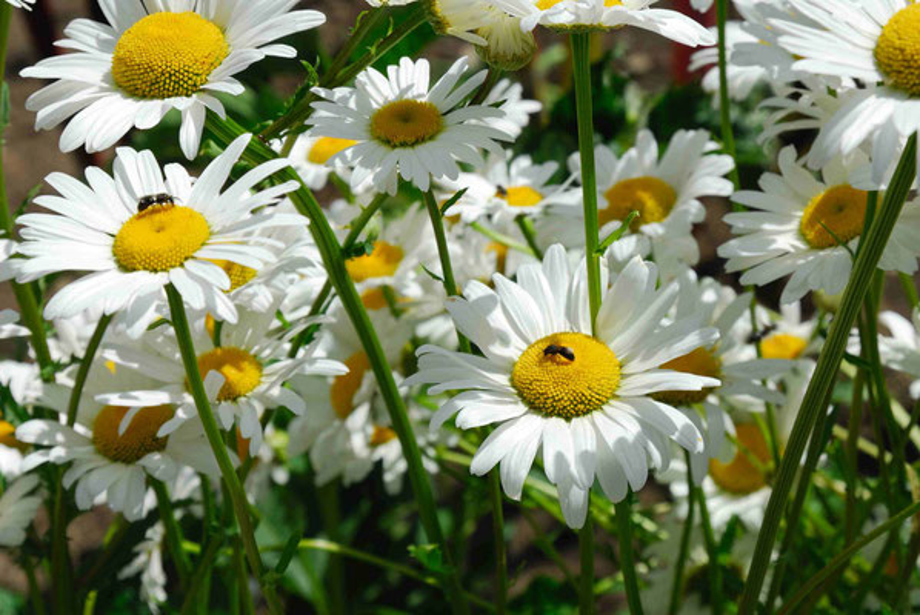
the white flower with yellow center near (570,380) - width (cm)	6.3
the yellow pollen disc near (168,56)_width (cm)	2.5
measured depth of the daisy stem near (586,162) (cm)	34.2
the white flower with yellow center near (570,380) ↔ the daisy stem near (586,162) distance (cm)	4.6
